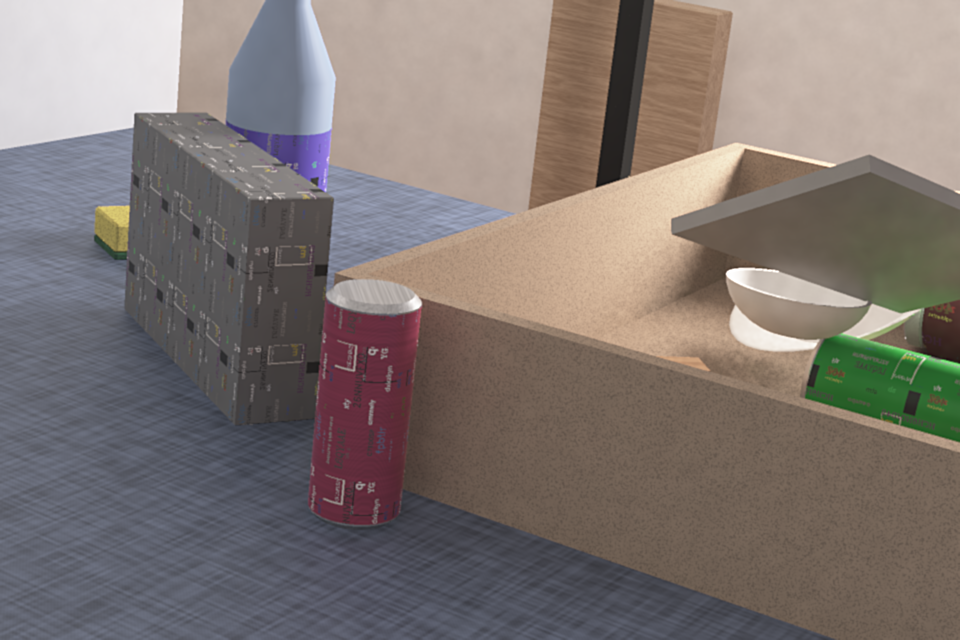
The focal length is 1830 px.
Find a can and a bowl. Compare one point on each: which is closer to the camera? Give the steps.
Can: pixel (363, 403), depth: about 100.2 cm
Bowl: pixel (791, 311), depth: about 120.0 cm
Compare the depths: 100.2 < 120.0
Closer to the camera: can
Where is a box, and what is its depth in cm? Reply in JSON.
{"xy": [228, 265], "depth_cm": 115.3}
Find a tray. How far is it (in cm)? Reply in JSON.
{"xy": [845, 233], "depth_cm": 111.1}
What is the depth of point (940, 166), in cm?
423.2
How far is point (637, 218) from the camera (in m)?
1.41
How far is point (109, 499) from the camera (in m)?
1.03
